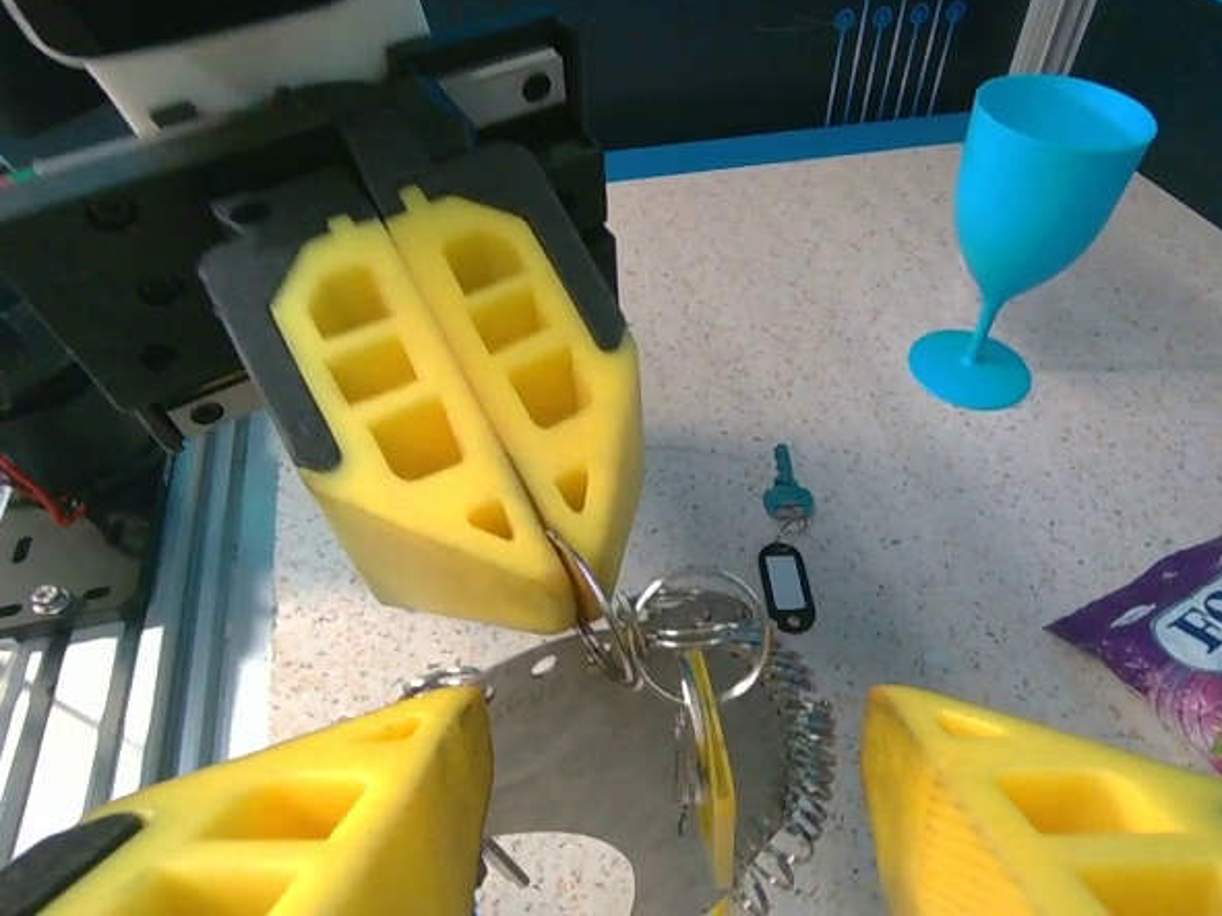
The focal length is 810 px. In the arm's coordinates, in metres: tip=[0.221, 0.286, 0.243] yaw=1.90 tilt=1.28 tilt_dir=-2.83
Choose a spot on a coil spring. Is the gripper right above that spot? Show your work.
Coil spring: pixel (799, 774)
Where the gripper would land: below the image
Gap right in the image ≈ 0.023 m
Gap up in the image ≈ 0.015 m
Image right, in the arm's axes = (cos(yaw), sin(yaw)) = (cos(1.90), sin(1.90)) = (-0.323, 0.946)
Image up, in the arm's axes = (-sin(yaw), cos(yaw)) = (-0.946, -0.323)
Move = gap right · image right + gap up · image up = 0.023 · (-0.323, 0.946) + 0.015 · (-0.946, -0.323) = (-0.022, 0.017) m
Target = tip + move = (0.221, 0.286) + (-0.022, 0.017) = (0.199, 0.303) m
Length of the move = √((-0.022)² + 0.017²) = 0.028 m
Lined up (within 0.02 m)? 0.028 ≥ 0.02, so no
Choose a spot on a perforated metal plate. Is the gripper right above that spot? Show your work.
Perforated metal plate: pixel (559, 749)
Where the gripper would land: below the image
Gap right in the image ≈ -0.016 m
Gap up in the image ≈ 0.013 m
Image right, in the arm's axes = (cos(yaw), sin(yaw)) = (cos(1.90), sin(1.90)) = (-0.323, 0.946)
Image up, in the arm's axes = (-sin(yaw), cos(yaw)) = (-0.946, -0.323)
Move = gap right · image right + gap up · image up = -0.016 · (-0.323, 0.946) + 0.013 · (-0.946, -0.323) = (-0.007, -0.019) m
Target = tip + move = (0.221, 0.286) + (-0.007, -0.019) = (0.214, 0.267) m
Length of the move = √((-0.007)² + (-0.019)²) = 0.02025 m
Lined up (within 0.02 m)? 0.02025 ≥ 0.02, so no
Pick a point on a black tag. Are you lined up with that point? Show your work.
Black tag: pixel (784, 553)
Where the gripper would land: below the image
Gap right in the image ≈ 0.066 m
Gap up in the image ≈ 0.206 m
Image right, in the arm's axes = (cos(yaw), sin(yaw)) = (cos(1.90), sin(1.90)) = (-0.323, 0.946)
Image up, in the arm's axes = (-sin(yaw), cos(yaw)) = (-0.946, -0.323)
Move = gap right · image right + gap up · image up = 0.066 · (-0.323, 0.946) + 0.206 · (-0.946, -0.323) = (-0.216, -0.004) m
Target = tip + move = (0.221, 0.286) + (-0.216, -0.004) = (0.005, 0.282) m
Length of the move = √((-0.216)² + (-0.004)²) = 0.216 m
Lined up (within 0.02 m)? 0.216 ≥ 0.02, so no
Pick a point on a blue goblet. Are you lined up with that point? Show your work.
Blue goblet: pixel (1024, 232)
Where the gripper would land: below the image
Gap right in the image ≈ 0.178 m
Gap up in the image ≈ 0.312 m
Image right, in the arm's axes = (cos(yaw), sin(yaw)) = (cos(1.90), sin(1.90)) = (-0.323, 0.946)
Image up, in the arm's axes = (-sin(yaw), cos(yaw)) = (-0.946, -0.323)
Move = gap right · image right + gap up · image up = 0.178 · (-0.323, 0.946) + 0.312 · (-0.946, -0.323) = (-0.353, 0.068) m
Target = tip + move = (0.221, 0.286) + (-0.353, 0.068) = (-0.132, 0.354) m
Length of the move = √((-0.353)² + 0.068²) = 0.359 m
Lined up (within 0.02 m)? 0.359 ≥ 0.02, so no
